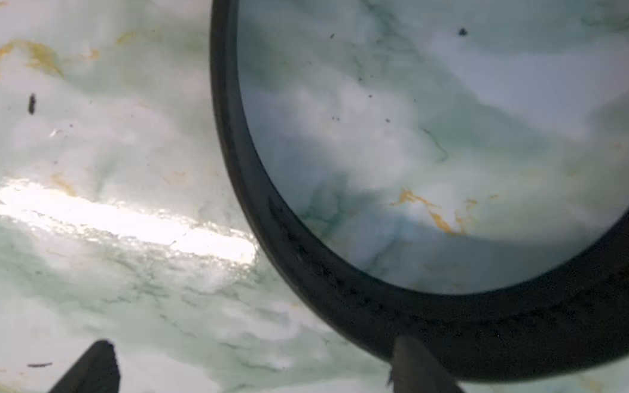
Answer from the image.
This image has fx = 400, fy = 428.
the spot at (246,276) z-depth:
15.2cm.
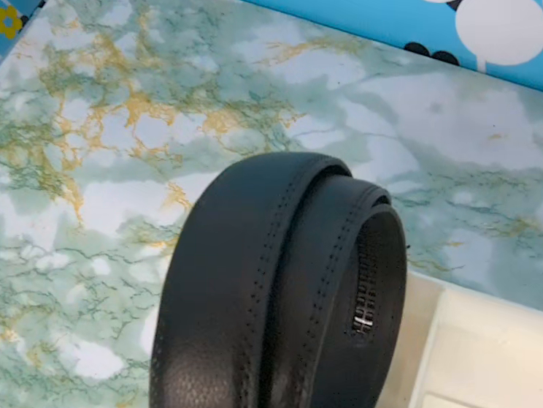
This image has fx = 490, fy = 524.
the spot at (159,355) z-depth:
14.2cm.
